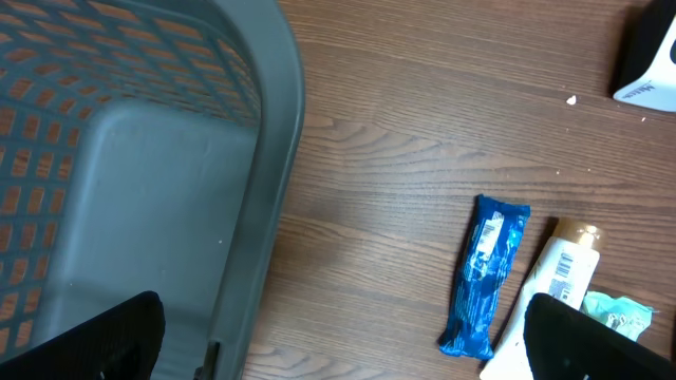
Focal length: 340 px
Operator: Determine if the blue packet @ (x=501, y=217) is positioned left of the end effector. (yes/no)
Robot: No
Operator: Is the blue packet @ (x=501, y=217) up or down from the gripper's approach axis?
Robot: Down
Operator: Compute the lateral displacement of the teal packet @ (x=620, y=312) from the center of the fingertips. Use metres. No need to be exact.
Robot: Right: 0.31 m
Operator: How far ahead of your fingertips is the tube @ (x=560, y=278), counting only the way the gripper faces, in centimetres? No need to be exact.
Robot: ~22 cm
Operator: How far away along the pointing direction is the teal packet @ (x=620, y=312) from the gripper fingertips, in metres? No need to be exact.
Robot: ~0.21 m
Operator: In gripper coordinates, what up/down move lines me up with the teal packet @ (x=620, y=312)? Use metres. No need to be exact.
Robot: Down: 0.21 m
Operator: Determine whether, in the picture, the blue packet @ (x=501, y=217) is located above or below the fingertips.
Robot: Above
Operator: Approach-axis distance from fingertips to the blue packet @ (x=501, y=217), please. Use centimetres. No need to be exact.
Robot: ~26 cm
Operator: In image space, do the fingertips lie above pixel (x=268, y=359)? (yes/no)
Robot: Yes
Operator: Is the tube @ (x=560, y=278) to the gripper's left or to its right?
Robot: Right
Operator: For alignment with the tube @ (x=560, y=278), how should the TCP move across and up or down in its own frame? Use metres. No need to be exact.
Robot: Right: 0.24 m; down: 0.18 m
